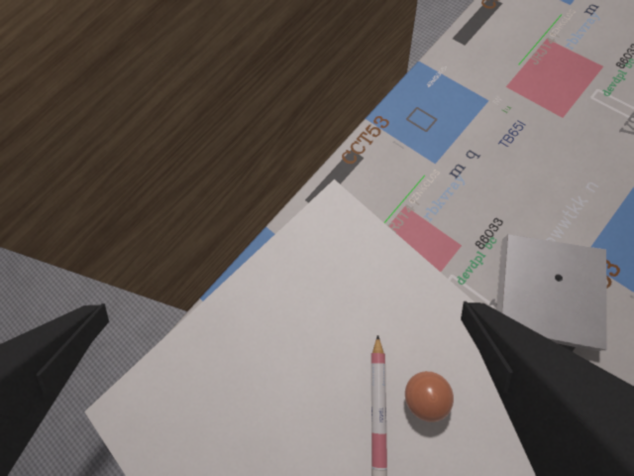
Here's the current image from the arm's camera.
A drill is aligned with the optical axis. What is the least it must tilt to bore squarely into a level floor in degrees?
20°.
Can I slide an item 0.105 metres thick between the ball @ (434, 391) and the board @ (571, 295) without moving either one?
No.
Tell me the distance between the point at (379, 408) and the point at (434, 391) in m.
0.052 metres.
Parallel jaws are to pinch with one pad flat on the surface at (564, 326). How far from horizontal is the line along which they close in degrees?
90°.
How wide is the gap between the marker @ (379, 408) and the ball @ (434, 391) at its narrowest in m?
0.017 metres.
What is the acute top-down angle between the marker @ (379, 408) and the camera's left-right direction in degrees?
88°.
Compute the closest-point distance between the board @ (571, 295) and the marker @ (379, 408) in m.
0.103 metres.
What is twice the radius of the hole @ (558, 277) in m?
0.007 metres.
